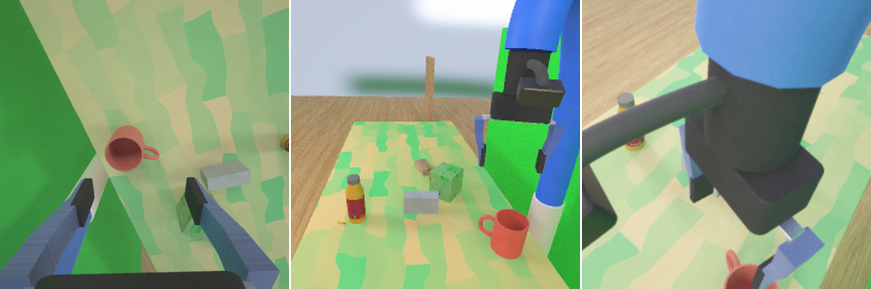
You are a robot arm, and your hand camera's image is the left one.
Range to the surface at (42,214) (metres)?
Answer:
0.493
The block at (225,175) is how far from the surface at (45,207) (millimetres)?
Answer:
512
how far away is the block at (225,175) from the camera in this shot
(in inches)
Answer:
14.8
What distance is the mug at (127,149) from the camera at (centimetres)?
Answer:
40.5
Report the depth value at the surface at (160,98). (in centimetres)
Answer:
36.8
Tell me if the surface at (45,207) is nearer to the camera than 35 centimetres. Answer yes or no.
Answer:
No
